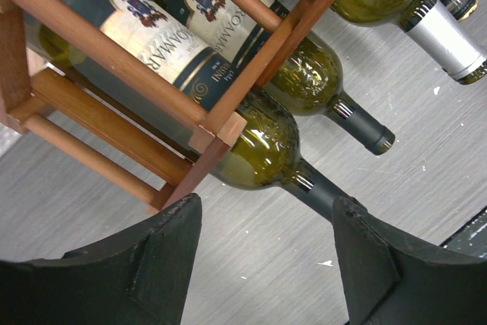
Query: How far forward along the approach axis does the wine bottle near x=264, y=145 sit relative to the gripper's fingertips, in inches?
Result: Approximately 2 in.
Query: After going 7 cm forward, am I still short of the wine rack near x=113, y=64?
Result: no
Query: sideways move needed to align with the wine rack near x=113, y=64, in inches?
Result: Looks like 3 in left.
